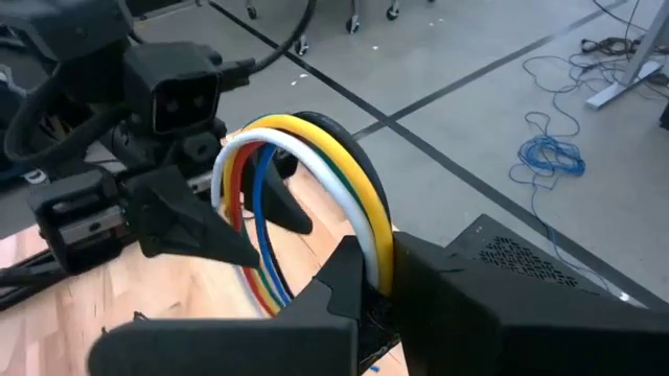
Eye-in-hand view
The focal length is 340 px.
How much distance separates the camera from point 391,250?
Depth: 3.7 in.
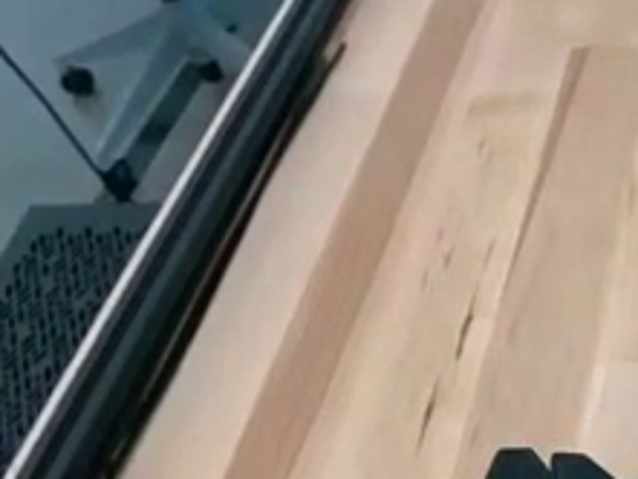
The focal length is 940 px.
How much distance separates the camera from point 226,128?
Depth: 19.2 in.
